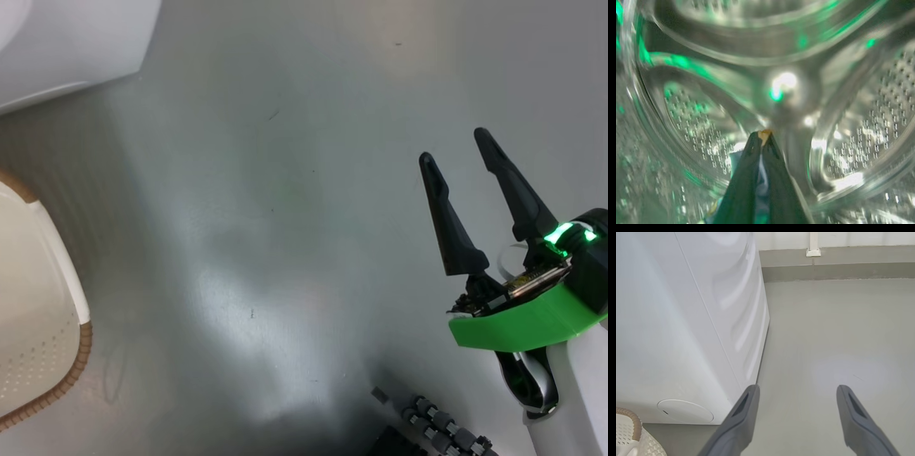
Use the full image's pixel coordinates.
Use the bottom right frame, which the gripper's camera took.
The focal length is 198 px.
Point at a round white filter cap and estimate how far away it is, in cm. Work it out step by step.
Pixel: (685, 411)
Opposite edges: (657, 405), (712, 419)
Span in the image = √((712 - 657)² + (419 - 405)²) = 57 px
Real span ≈ 10.5 cm
Depth = focal length × real span / span in the image = 198 × 10.5 / 57 = 36.5 cm
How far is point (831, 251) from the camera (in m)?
0.995
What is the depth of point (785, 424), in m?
0.441
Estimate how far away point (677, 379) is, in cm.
30.1
